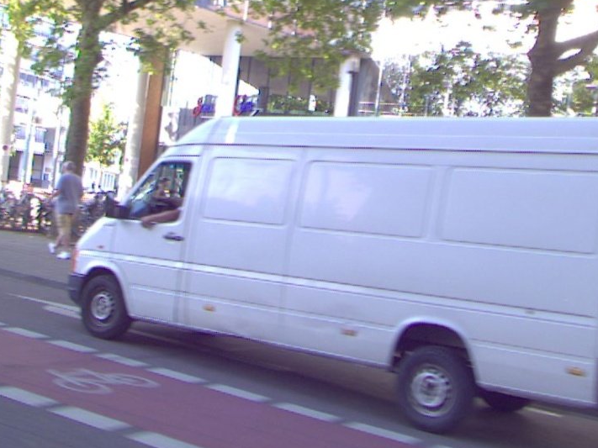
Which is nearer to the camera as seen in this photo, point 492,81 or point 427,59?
point 492,81

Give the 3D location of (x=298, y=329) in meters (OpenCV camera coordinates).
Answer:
(-0.01, 0.93, 7.60)

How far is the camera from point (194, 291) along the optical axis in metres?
8.34

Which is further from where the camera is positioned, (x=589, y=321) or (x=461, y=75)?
(x=461, y=75)

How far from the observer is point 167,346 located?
914cm

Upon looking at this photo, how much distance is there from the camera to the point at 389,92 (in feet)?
167

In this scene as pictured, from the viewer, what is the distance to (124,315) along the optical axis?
8.97 meters

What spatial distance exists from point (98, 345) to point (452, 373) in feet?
12.9

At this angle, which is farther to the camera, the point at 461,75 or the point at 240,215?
the point at 461,75

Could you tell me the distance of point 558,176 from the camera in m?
6.39

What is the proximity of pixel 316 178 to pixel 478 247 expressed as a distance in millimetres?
1762

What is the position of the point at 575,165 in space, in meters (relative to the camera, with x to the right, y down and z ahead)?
(2.13, -0.44, 6.32)

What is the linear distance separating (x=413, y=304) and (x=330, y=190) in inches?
52.3

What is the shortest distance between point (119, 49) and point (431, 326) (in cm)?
1354

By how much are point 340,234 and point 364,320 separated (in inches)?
30.8

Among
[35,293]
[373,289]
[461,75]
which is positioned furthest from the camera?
[461,75]

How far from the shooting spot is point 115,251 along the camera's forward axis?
909 centimetres

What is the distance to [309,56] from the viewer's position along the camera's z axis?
66.8 feet

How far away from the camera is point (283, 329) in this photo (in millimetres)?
7703

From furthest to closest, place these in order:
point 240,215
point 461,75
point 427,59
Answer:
point 427,59 → point 461,75 → point 240,215

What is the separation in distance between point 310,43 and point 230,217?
12.7m

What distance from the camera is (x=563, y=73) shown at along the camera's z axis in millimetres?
15007

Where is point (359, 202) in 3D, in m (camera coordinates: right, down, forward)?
(0.54, -0.19, 7.37)
